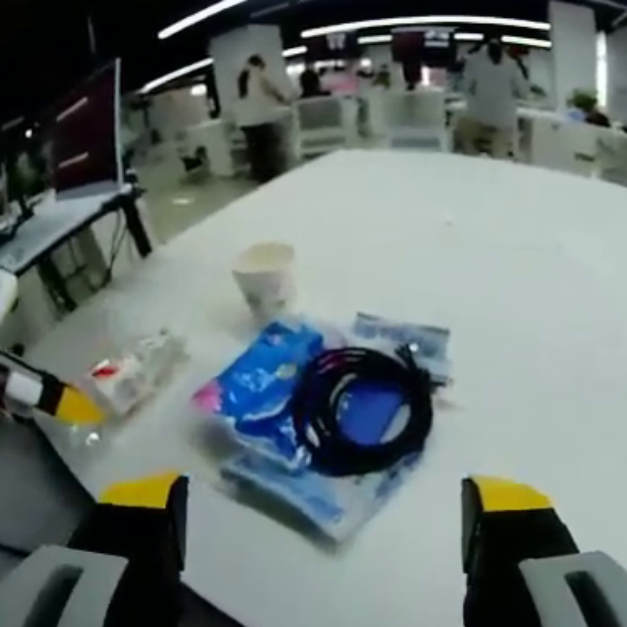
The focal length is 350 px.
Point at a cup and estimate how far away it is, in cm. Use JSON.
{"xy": [268, 288], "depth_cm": 35.8}
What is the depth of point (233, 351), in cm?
37.7
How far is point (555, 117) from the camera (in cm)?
219.9
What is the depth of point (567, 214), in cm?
56.6
